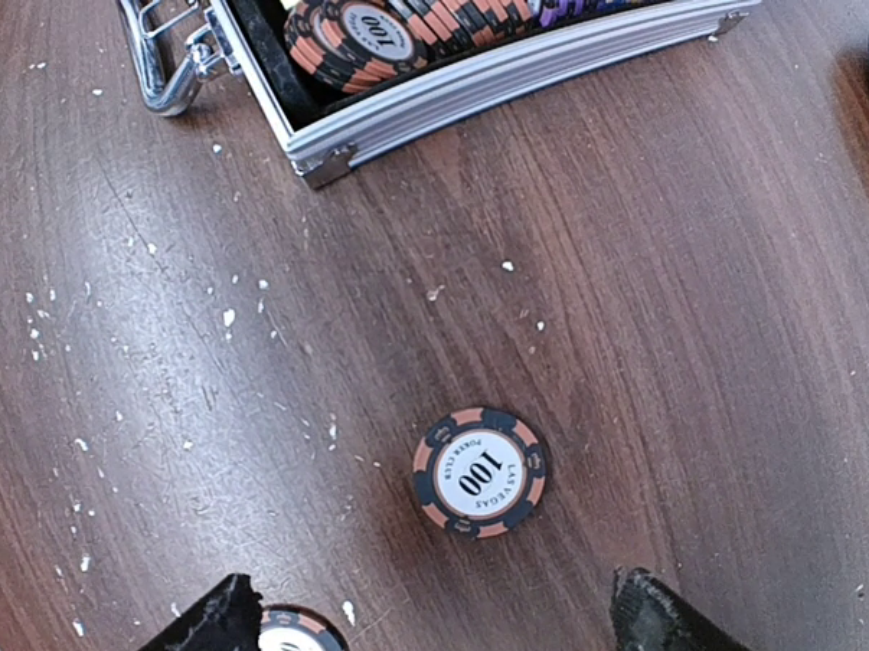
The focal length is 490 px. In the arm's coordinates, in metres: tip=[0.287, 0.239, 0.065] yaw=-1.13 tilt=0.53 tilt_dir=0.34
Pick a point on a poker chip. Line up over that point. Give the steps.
Poker chip: pixel (479, 460)
Where the gripper would land: (427, 535)
Offset right in the picture ≈ 0.015 m
Offset up in the picture ≈ 0.025 m
Picture right, in the arm's axes = (cos(yaw), sin(yaw)) = (cos(-1.13), sin(-1.13)) = (0.427, -0.904)
Picture up, in the arm's axes = (-sin(yaw), cos(yaw)) = (0.904, 0.427)
Move = offset right × picture right + offset up × picture up = 0.015 × (0.427, -0.904) + 0.025 × (0.904, 0.427) = (0.029, -0.003) m
New position = tip + move = (0.287, 0.239) + (0.029, -0.003) = (0.316, 0.236) m
Length of the move = √(0.029² + (-0.003)²) = 0.029 m
Lined up to begin with (within 0.02 m)? 0.029 ≥ 0.02, so no
